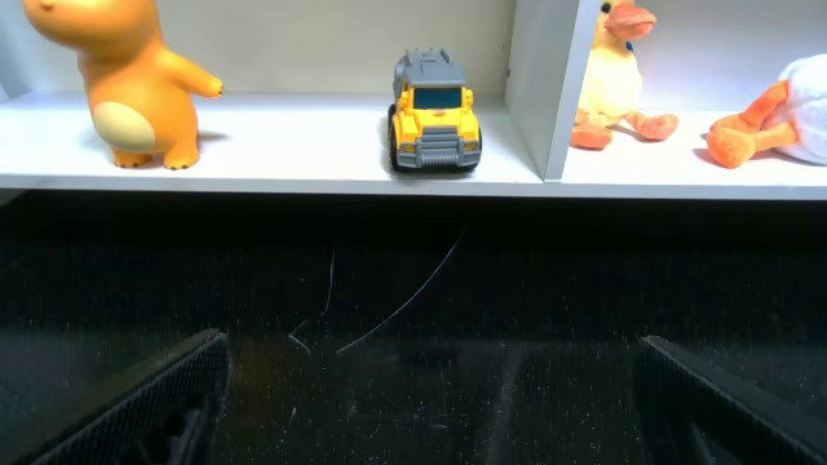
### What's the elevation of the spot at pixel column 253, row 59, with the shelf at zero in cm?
3.4 cm

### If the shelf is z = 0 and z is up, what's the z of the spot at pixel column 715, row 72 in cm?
3.0 cm

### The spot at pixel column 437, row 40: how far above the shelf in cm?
5.3 cm

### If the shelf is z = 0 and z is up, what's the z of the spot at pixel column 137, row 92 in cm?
5.9 cm

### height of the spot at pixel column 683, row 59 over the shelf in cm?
4.1 cm

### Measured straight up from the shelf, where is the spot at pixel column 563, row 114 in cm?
4.6 cm

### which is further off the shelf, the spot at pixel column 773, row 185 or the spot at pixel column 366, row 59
the spot at pixel column 366, row 59

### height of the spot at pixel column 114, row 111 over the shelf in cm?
4.9 cm

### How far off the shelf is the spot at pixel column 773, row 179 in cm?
0.0 cm

